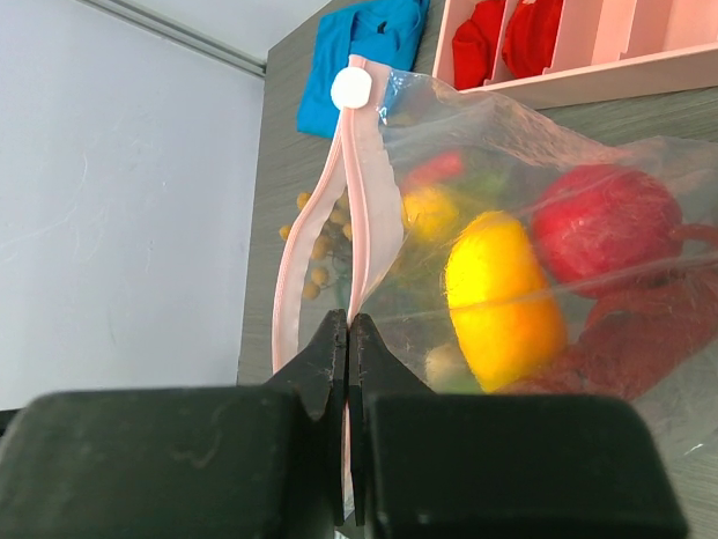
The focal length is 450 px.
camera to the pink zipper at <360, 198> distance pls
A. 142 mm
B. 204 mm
A. 142 mm
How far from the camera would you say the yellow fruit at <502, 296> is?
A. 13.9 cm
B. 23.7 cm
B. 23.7 cm
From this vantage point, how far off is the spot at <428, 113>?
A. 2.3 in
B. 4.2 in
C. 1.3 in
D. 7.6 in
D. 7.6 in
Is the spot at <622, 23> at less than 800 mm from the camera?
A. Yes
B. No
A. Yes
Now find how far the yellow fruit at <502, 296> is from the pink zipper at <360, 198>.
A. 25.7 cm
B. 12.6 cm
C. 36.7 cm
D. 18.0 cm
B. 12.6 cm
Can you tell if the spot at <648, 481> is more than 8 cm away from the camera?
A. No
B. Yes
A. No
